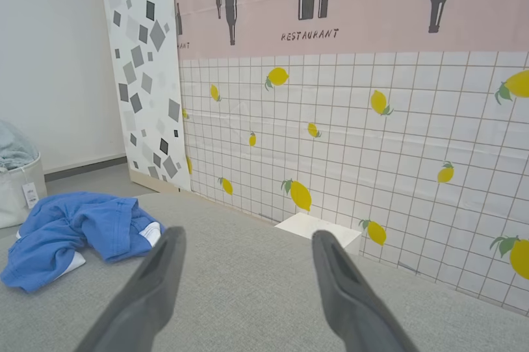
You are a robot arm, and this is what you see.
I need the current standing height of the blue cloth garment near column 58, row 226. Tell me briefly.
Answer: The blue cloth garment near column 58, row 226 rises 5.4 centimetres from the table.
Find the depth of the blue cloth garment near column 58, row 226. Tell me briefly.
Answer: The blue cloth garment near column 58, row 226 appears at a camera distance of 42.5 centimetres.
